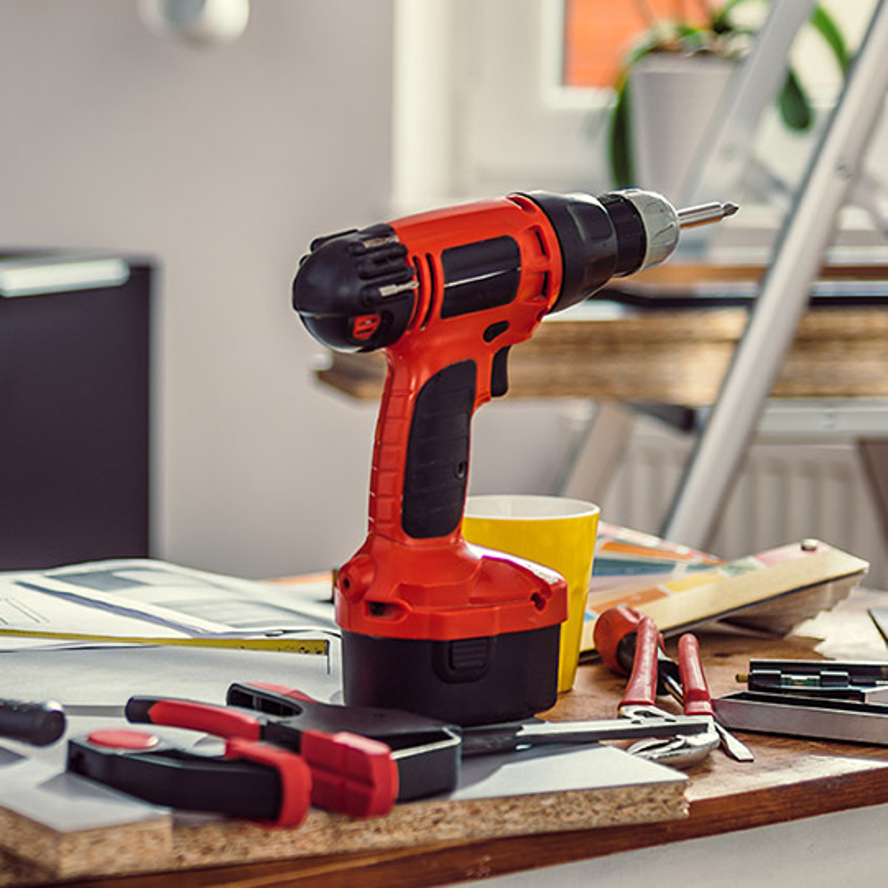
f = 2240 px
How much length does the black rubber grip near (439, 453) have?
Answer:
It measures roughly 82 mm.
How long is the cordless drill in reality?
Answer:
239 mm, roughly.
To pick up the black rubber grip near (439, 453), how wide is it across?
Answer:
The black rubber grip near (439, 453): about 28 mm.
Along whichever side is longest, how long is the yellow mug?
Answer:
103 mm or so.
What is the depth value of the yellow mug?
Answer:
It's roughly 1148 mm from the lens.
